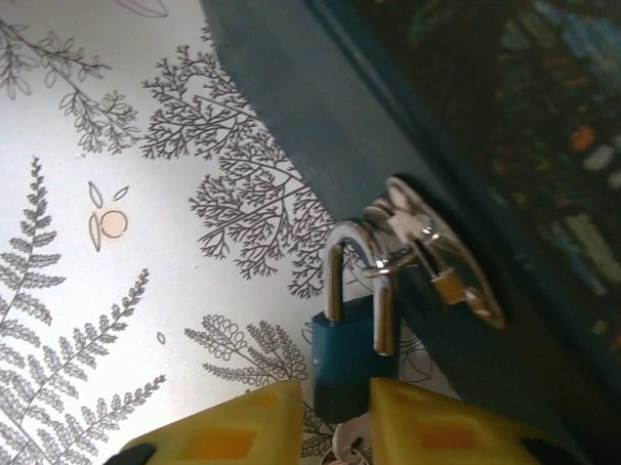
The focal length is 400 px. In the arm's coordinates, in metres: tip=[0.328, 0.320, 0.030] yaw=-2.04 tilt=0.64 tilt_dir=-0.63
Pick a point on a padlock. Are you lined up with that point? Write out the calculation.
Padlock: at (346, 353)
Going straight down, the gripper lands at: (334, 397)
Error right in the picture ≈ 0.002 m
Error up in the picture ≈ 0.010 m
Picture right, in the arm's axes = (cos(yaw), sin(yaw)) = (cos(-2.04), sin(-2.04)) = (-0.452, -0.892)
Picture up, in the arm's axes = (-sin(yaw), cos(yaw)) = (0.892, -0.452)
Move = error right × picture right + error up × picture up = 0.002 × (-0.452, -0.892) + 0.010 × (0.892, -0.452) = (0.008, -0.006) m
New position = tip + move = (0.328, 0.320) + (0.008, -0.006) = (0.336, 0.314) m
Length of the move = √(0.008² + (-0.006)²) = 0.010 m
Lined up (within 0.02 m)? 0.010 < 0.02, so yes
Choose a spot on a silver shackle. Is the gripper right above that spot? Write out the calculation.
Silver shackle: at (354, 271)
Going straight down, the gripper lands at: (334, 397)
Error right in the picture ≈ 0.007 m
Error up in the picture ≈ 0.030 m
Picture right, in the arm's axes = (cos(yaw), sin(yaw)) = (cos(-2.04), sin(-2.04)) = (-0.452, -0.892)
Picture up, in the arm's axes = (-sin(yaw), cos(yaw)) = (0.892, -0.452)
Move = error right × picture right + error up × picture up = 0.007 × (-0.452, -0.892) + 0.030 × (0.892, -0.452) = (0.024, -0.020) m
New position = tip + move = (0.328, 0.320) + (0.024, -0.020) = (0.352, 0.300) m
Length of the move = √(0.024² + (-0.020)²) = 0.031 m
Lined up (within 0.02 m)? 0.031 ≥ 0.02, so no
